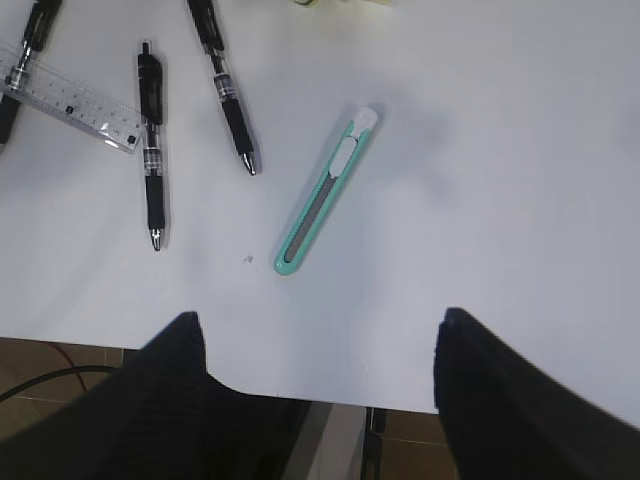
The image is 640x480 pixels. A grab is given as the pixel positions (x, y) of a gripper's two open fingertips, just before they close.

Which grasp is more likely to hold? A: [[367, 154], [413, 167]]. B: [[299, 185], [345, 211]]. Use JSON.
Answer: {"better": "B", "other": "misses"}

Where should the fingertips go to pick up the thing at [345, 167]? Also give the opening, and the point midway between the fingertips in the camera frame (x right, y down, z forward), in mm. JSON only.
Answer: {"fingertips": [[301, 180], [348, 206]], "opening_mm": 37, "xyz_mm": [2, -19, 339]}

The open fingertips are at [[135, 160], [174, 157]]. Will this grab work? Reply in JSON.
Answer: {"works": true}

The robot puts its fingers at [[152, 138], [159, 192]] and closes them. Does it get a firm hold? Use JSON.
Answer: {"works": false, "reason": "too_narrow"}

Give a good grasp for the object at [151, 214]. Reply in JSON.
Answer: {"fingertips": [[133, 148], [175, 146]]}

